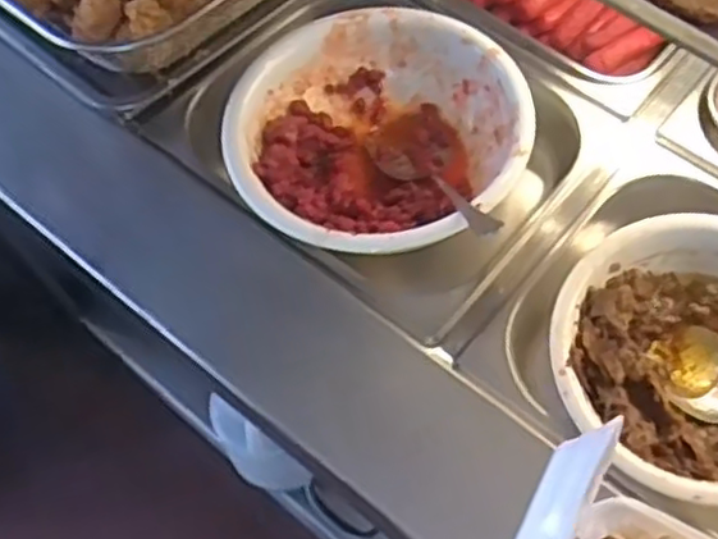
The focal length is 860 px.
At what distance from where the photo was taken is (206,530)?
141.9cm

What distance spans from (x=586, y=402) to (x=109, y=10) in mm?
472

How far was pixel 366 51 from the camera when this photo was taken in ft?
2.55

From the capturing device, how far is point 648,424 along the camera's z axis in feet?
1.91

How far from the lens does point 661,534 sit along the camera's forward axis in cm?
49.0

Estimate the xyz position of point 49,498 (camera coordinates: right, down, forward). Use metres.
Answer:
(-0.461, 0.350, 1.468)

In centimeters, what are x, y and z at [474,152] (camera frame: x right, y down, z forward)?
(10.3, -10.2, 74.3)

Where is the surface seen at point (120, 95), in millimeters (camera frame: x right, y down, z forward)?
(-191, -146, 759)

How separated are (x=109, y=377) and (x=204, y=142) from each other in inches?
35.13

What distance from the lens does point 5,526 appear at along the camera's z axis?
145.9 centimetres

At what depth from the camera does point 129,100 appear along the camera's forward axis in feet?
2.49

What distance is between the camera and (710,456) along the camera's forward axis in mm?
574

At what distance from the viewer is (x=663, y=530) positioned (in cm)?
49.1

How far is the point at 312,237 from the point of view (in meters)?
0.66

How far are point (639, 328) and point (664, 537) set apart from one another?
0.19m
